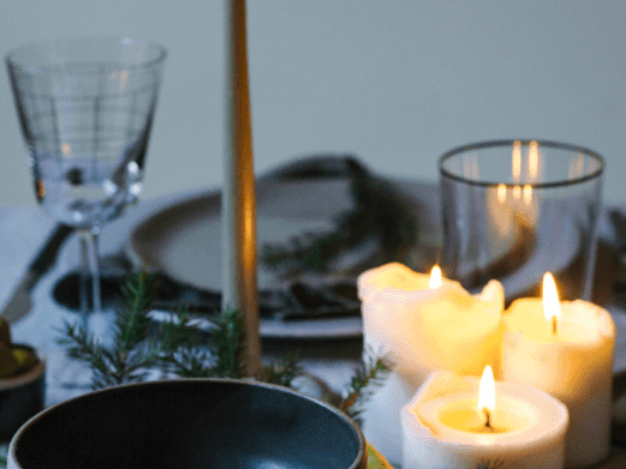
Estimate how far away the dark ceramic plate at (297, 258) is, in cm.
91.6
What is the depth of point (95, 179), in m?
0.743
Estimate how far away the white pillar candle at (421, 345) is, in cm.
60.4
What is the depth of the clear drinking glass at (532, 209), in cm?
64.6
